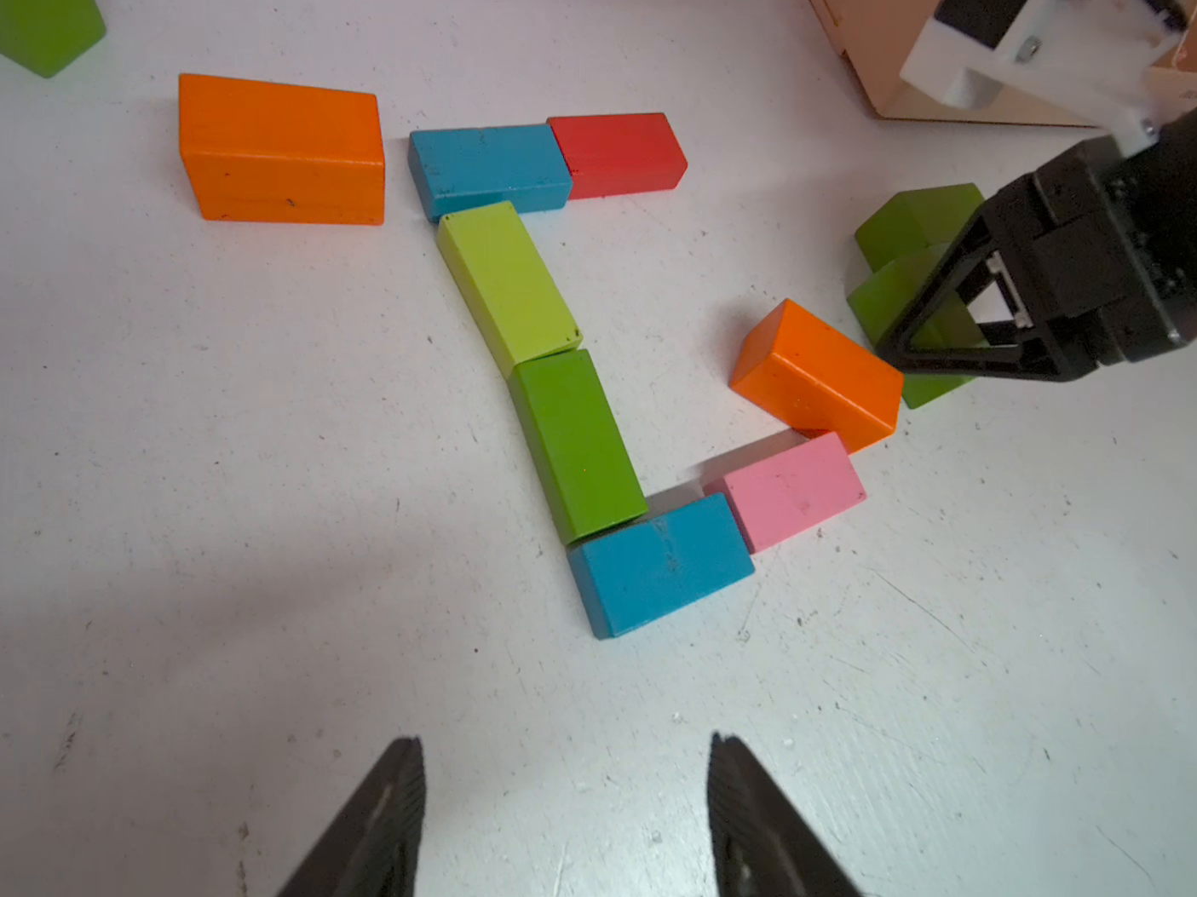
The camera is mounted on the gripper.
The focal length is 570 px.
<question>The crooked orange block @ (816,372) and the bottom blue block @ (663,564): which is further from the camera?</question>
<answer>My answer is the crooked orange block.</answer>
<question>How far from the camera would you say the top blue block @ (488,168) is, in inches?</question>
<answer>It's 9 inches away.</answer>
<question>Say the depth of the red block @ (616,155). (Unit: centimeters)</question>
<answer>I'd say 24 centimeters.</answer>
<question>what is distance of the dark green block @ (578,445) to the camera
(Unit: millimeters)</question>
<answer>About 195 millimeters from the camera.</answer>
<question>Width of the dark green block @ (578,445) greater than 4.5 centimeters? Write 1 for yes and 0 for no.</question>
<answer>0</answer>
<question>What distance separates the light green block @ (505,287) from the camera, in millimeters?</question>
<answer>207 millimeters.</answer>
